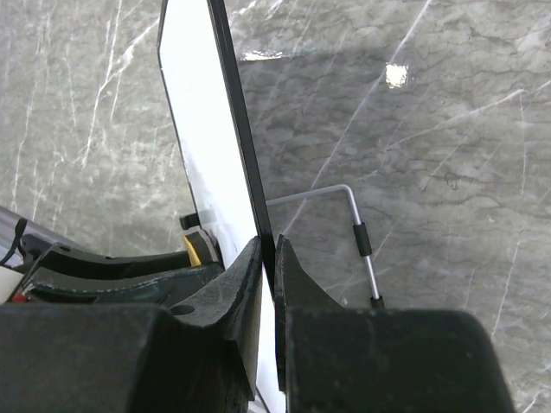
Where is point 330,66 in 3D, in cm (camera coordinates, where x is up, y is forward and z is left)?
(11.2, 26.8, -4.4)

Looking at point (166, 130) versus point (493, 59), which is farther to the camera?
point (166, 130)

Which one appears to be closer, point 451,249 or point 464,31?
point 464,31

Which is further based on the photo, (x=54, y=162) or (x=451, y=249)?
(x=54, y=162)

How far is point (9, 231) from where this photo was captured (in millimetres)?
576

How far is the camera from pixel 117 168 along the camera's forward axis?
416 millimetres

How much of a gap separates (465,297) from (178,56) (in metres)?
0.273

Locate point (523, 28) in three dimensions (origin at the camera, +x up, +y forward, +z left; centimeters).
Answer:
(11.1, 20.7, -15.5)

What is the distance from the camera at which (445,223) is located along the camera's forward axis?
250 millimetres

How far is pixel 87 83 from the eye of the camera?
413mm

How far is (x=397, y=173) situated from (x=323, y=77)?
0.318 feet

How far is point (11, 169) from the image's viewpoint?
1.776 ft

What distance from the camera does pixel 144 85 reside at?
0.368 m

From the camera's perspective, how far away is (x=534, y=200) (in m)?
0.221

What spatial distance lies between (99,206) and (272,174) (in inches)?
10.52

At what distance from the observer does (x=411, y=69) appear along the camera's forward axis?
9.49 inches

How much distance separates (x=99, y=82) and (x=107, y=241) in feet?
0.662

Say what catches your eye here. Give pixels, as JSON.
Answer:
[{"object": "wire stand", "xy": [360, 228]}]
